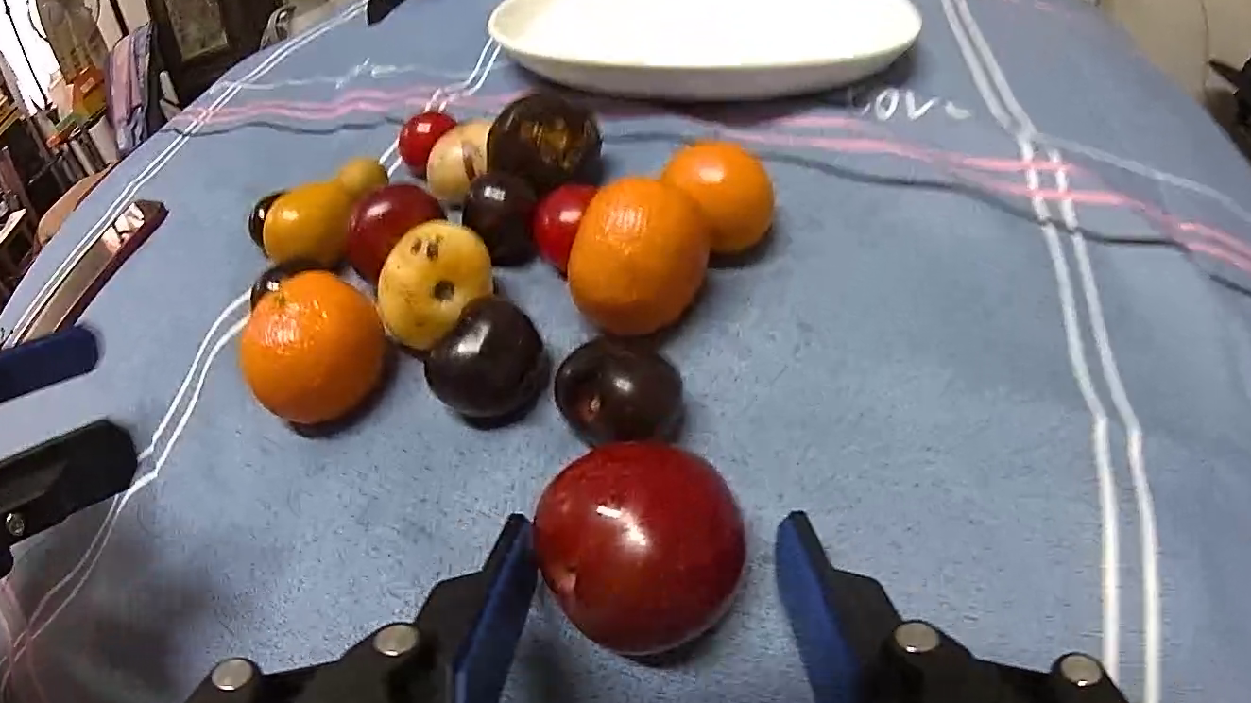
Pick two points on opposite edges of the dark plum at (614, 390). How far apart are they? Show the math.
Physical size: about 3.2 cm
Edge pixels: (554, 394), (682, 387)
Apparent size = sqrt((682 - 554)^2 + (394 - 387)^2) = 128 px
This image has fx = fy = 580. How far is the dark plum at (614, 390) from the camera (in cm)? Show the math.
Depth = focal length * physical size / apparent size = 580 * 3.2 / 128 = 14.5 cm
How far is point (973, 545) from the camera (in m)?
0.120
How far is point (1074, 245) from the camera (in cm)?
17.7
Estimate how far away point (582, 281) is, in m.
0.150
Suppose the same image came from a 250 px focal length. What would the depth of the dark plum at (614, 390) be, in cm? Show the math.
Depth = focal length * physical size / apparent size = 250 * 3.2 / 128 = 6.2 cm
